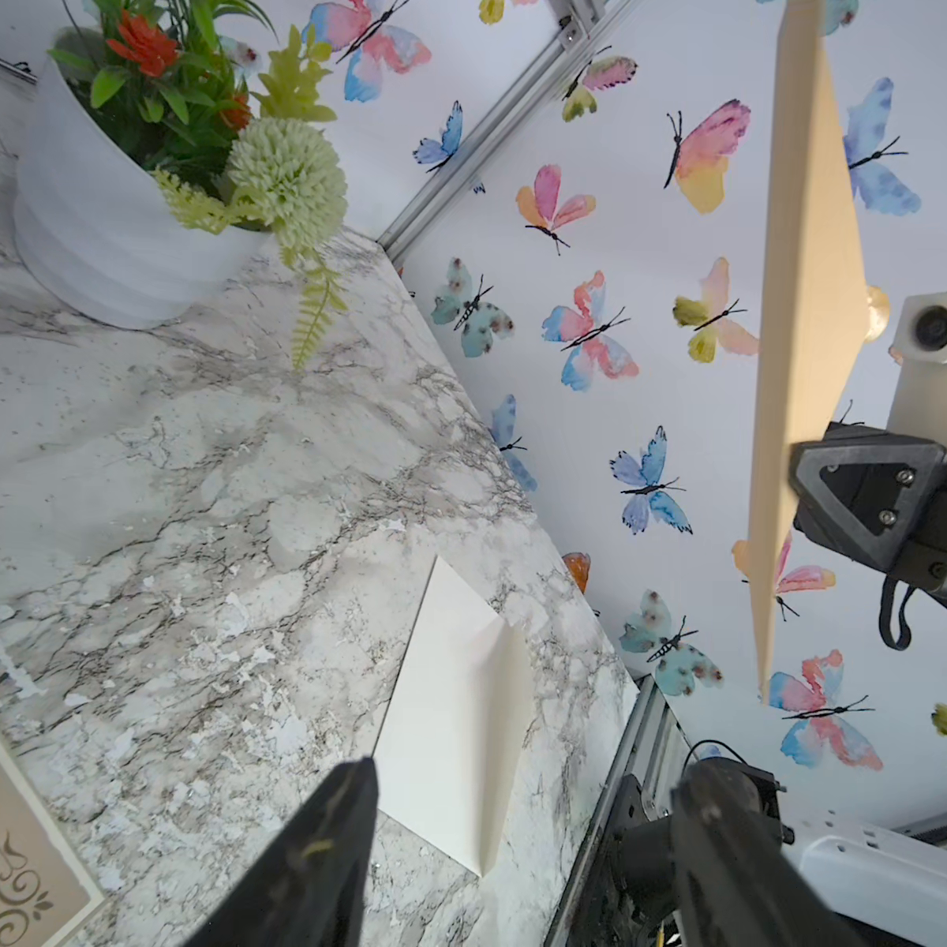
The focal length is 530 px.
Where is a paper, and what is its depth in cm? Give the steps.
Position in the image: (460, 705)
Edges: (425, 841), (487, 604)
Size in the image = √((487 − 425)² + (841 − 604)²) = 245 px
Physical size ≈ 21.3 cm
Depth = focal length × physical size / size in the image = 530 × 21.3 / 245 = 46.1 cm
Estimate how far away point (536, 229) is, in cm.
78.1
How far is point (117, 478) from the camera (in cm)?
30.8
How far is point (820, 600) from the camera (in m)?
0.683
